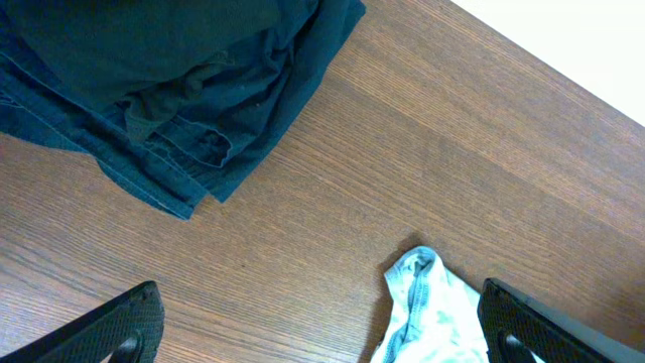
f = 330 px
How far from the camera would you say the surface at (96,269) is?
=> 0.261 m
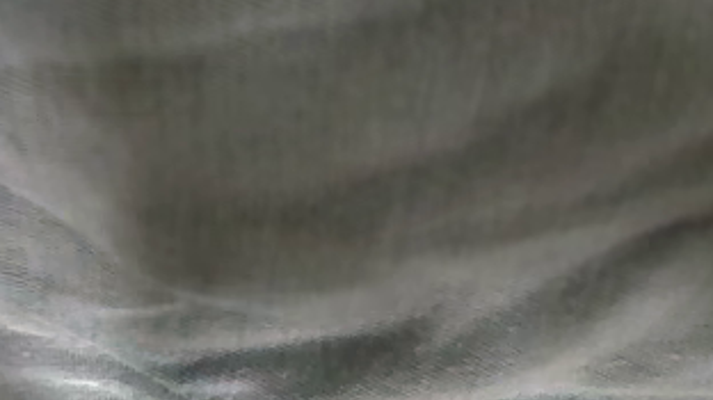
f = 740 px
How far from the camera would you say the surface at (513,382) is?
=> 0.081 m
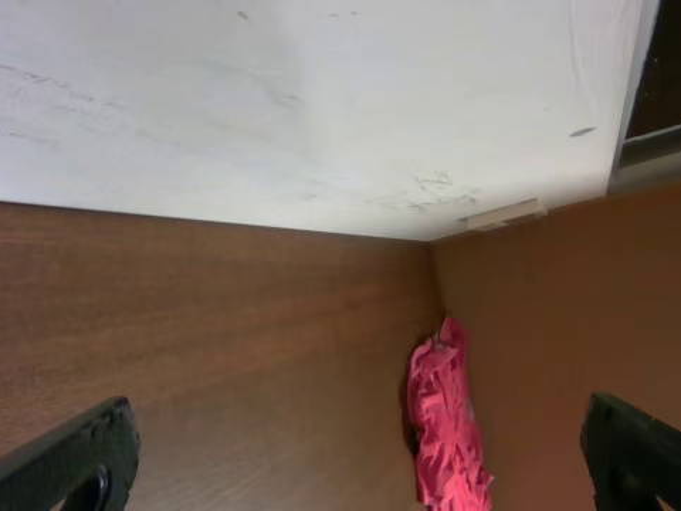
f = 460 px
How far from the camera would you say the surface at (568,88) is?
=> 0.288 m
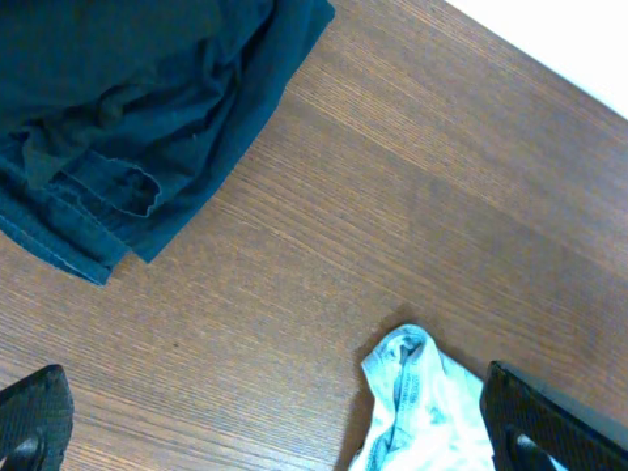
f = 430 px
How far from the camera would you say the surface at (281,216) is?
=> 0.313 m
